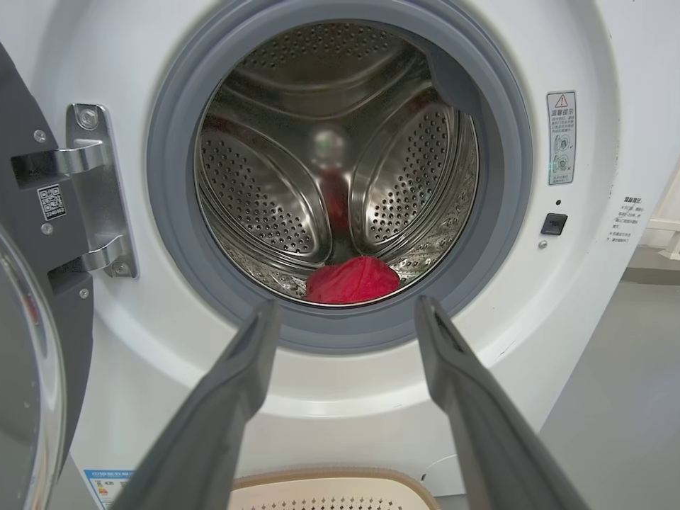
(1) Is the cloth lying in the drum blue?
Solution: No, it's red.
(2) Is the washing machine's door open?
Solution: Yes, it's open.
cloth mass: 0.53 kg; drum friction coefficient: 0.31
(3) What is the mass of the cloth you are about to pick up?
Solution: 0.53 kg
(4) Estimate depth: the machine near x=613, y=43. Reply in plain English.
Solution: 21.9 centimeters, roughly.
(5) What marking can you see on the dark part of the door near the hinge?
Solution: There is a small black-and-white QR code label on it.
